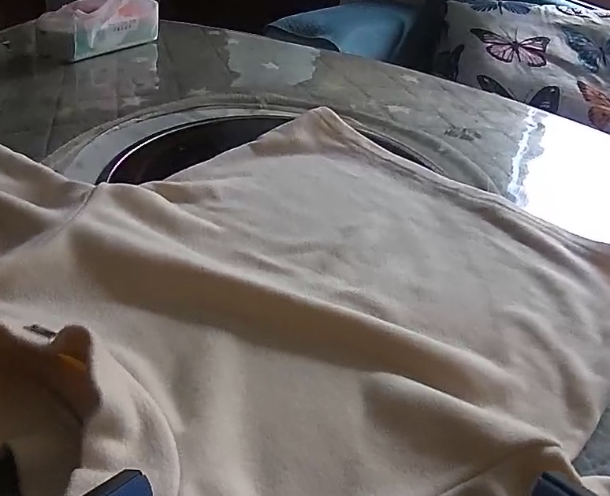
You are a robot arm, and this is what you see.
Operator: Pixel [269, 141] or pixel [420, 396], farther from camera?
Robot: Pixel [269, 141]
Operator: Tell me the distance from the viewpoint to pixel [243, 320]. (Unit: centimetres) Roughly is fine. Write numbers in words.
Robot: Twenty-four centimetres
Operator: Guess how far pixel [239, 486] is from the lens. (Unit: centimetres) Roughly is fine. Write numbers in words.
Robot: Eighteen centimetres
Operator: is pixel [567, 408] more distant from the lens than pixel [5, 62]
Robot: No
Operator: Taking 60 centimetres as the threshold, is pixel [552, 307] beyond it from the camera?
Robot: No
